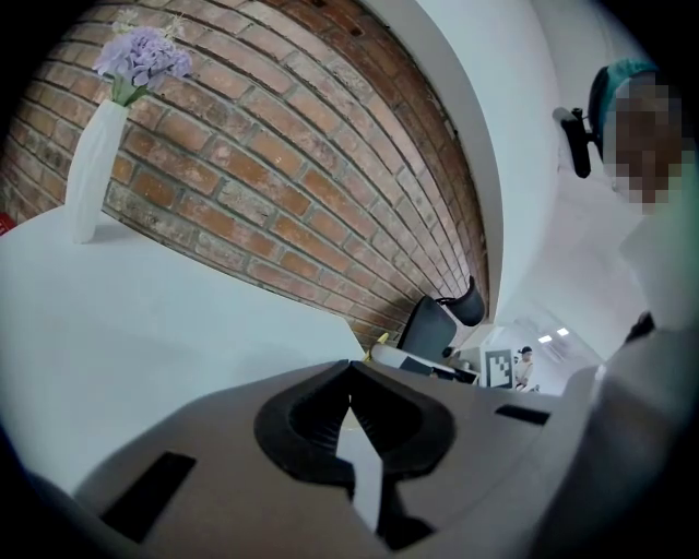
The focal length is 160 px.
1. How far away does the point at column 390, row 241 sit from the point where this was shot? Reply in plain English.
Roughly 498 millimeters.
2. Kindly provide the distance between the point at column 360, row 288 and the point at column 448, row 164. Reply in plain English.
Somewhere around 514 millimeters.
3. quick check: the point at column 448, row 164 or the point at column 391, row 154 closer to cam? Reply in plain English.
Looks like the point at column 391, row 154.
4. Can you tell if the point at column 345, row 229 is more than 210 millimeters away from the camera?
yes
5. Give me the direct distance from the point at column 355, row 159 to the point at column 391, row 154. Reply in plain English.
Straight line: 104 millimeters.
